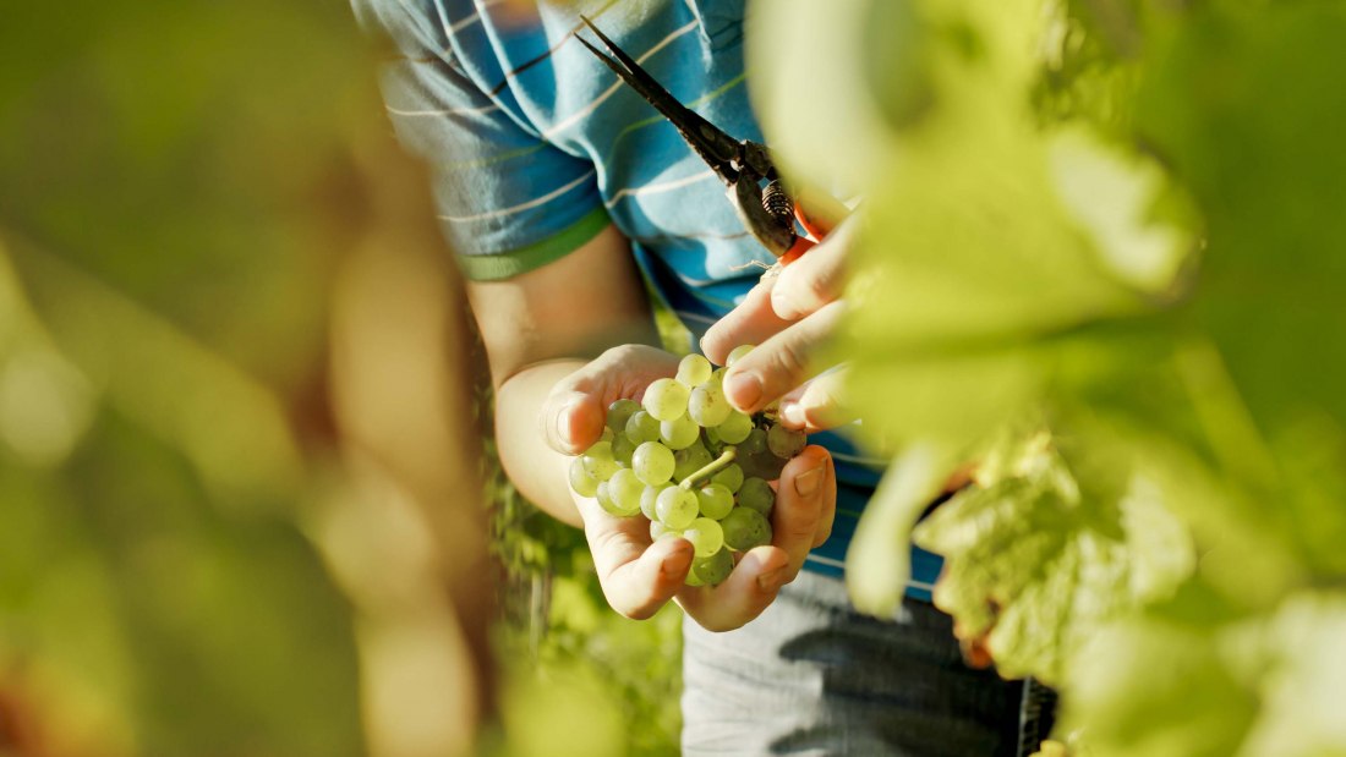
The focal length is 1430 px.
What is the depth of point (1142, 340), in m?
0.27
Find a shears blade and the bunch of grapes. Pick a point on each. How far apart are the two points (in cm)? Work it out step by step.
Shears blade: pixel (671, 108), depth ≈ 46.0 cm
Bunch of grapes: pixel (690, 467), depth ≈ 57.1 cm
Offset across the image ≈ 12.3 cm
Depth offset = 57.1 - 46.0 = 11.1 cm
Straight-line distance = √(offset across the image² + depth offset²) = √(12.3² + 11.1²) = 16.6 cm
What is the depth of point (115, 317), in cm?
82.0
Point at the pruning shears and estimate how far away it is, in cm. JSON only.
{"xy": [732, 164], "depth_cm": 50.6}
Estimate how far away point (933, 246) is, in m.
0.26
